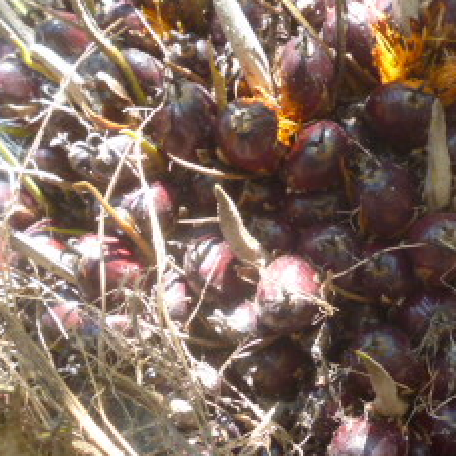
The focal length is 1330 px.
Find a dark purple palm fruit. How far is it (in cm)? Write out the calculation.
Location: (306, 79)
Opposite edges: (300, 35), (312, 117)
Apparent size = √((312 - 300)² + (117 - 35)²) = 83 px
Physical size ≈ 3.7 cm
Distance from the camera = focal length · physical size / apparent size = 1330 · 3.7 / 83 = 59.3 cm
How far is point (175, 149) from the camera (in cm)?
59.3
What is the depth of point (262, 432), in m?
0.57
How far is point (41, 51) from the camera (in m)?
0.60
